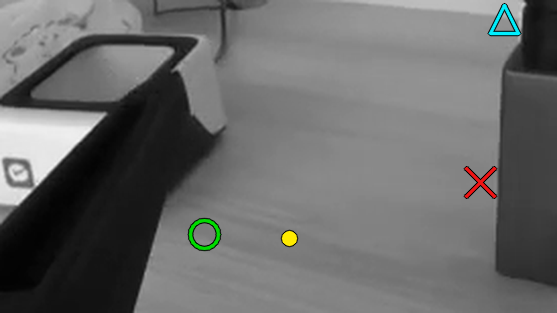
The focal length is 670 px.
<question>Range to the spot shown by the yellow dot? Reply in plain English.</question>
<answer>From the look of it, the spot shown by the yellow dot is 351 mm from the camera.</answer>
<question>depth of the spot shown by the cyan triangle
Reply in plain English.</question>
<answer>In this image, the depth of the spot shown by the cyan triangle is roughly 590 mm.</answer>
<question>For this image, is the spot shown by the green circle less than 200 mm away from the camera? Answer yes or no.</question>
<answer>No.</answer>
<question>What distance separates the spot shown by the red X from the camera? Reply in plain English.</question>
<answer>The depth of the spot shown by the red X is 362 mm.</answer>
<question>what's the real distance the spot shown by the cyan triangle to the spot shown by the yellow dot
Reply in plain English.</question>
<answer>The spot shown by the cyan triangle and the spot shown by the yellow dot are 357 mm apart.</answer>
